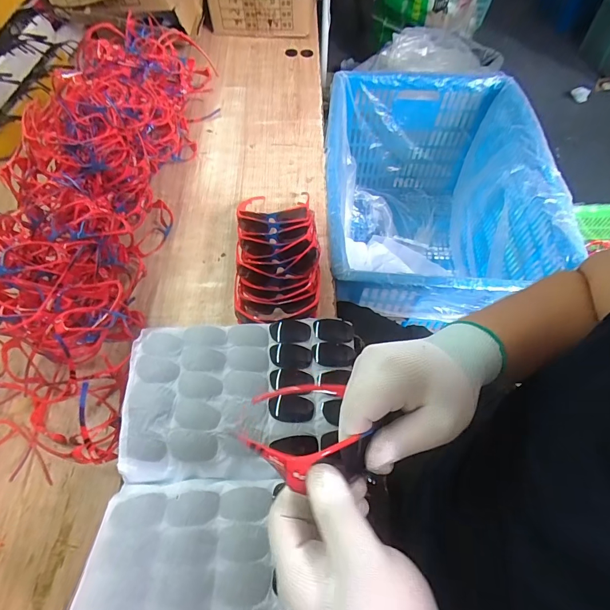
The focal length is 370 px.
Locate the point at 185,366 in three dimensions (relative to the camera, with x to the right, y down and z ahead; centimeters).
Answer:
(-15.3, 7.9, 47.2)

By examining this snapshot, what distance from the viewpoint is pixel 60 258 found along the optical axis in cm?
48.0

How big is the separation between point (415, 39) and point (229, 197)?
72.81 inches

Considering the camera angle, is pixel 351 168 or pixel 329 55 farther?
pixel 329 55

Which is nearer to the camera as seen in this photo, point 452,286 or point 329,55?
point 452,286

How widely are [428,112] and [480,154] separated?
19.8 centimetres

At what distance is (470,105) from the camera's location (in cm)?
106.3

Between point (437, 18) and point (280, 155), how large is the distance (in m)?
2.10

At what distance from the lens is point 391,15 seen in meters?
2.09

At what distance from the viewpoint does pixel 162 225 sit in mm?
701

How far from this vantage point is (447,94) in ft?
3.39

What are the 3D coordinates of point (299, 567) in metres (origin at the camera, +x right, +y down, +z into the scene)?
(-0.003, 0.148, 0.208)

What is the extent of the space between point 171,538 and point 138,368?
19.7 cm

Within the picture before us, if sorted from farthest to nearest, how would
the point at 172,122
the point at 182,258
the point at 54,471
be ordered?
the point at 172,122 → the point at 182,258 → the point at 54,471

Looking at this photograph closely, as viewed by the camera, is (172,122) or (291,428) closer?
(291,428)

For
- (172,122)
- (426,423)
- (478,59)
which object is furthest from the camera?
(478,59)

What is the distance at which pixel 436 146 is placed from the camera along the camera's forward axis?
46.92 inches

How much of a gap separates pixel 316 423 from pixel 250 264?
10.95 inches

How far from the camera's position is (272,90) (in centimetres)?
94.0

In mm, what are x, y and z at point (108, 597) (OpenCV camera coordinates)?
(-180, 269, 337)

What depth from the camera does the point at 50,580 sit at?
44.1cm

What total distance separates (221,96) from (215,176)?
0.28 metres

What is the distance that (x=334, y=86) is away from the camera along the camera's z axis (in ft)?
3.15
